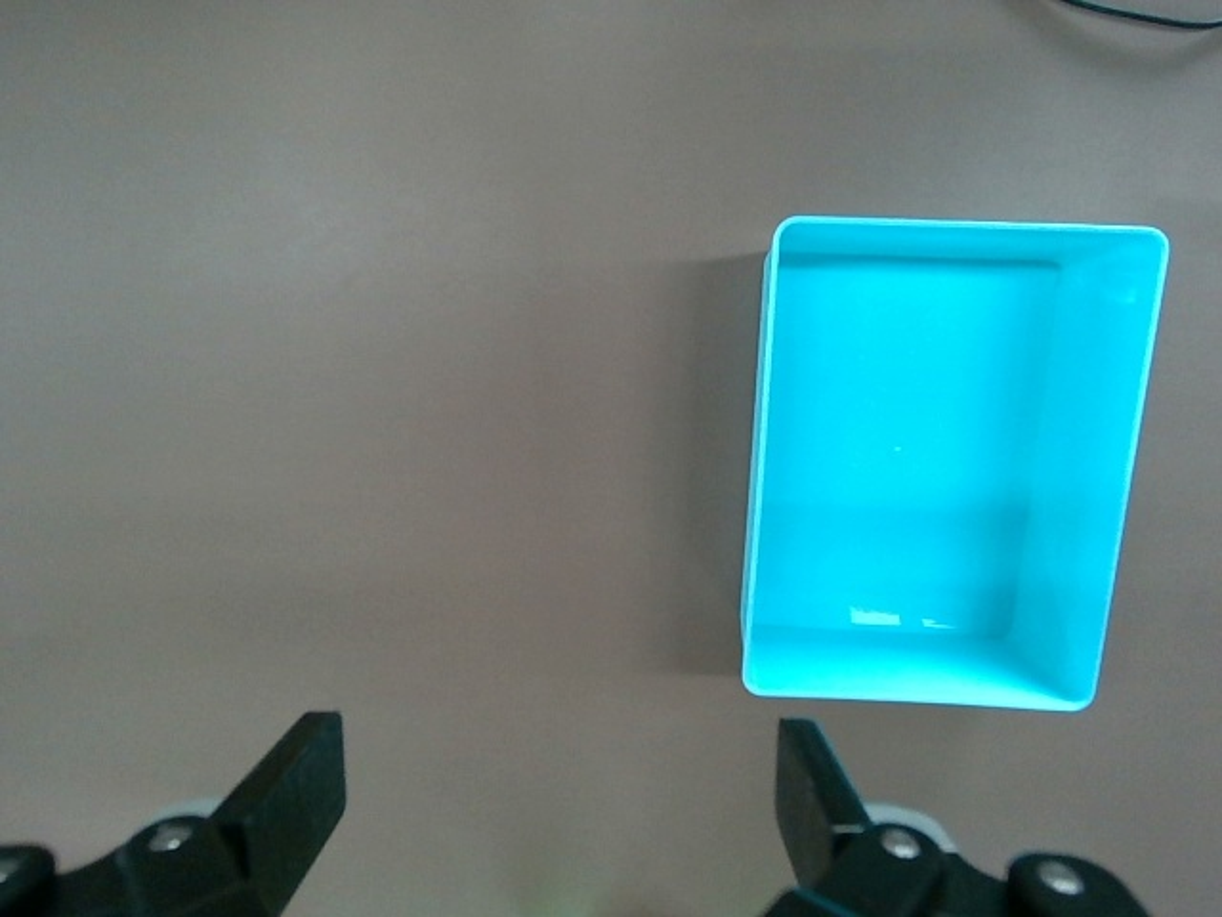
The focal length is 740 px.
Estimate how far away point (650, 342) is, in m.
0.571
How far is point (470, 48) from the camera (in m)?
0.537
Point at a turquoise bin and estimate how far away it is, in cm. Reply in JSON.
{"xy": [957, 367], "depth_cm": 56.4}
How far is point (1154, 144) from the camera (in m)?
0.526
